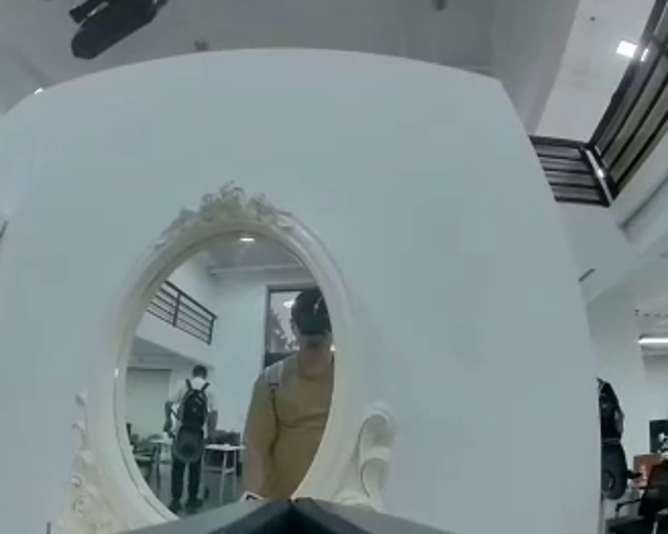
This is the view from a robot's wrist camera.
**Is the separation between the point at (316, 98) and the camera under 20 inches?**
No

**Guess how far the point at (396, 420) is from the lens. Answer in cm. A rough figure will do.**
Maybe 42 centimetres.

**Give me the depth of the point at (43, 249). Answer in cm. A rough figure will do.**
I'd say 78 centimetres.

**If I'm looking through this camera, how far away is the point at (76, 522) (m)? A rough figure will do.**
Around 0.34 metres.

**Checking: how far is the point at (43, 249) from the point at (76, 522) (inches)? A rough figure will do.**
Around 34 inches.

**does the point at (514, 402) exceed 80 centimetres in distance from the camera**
No

